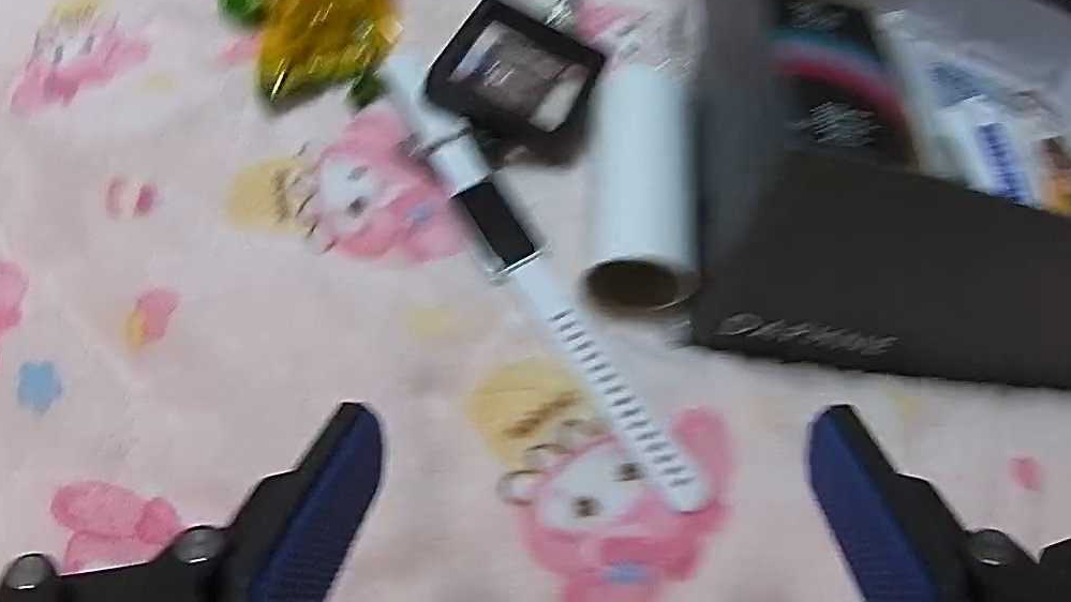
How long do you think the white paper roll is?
around 10.5 centimeters
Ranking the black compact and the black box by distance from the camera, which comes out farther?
the black compact
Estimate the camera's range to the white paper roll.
around 23.3 centimeters
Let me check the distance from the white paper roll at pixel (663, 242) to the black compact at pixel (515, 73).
around 11.3 centimeters
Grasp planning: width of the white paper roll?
around 3.9 centimeters
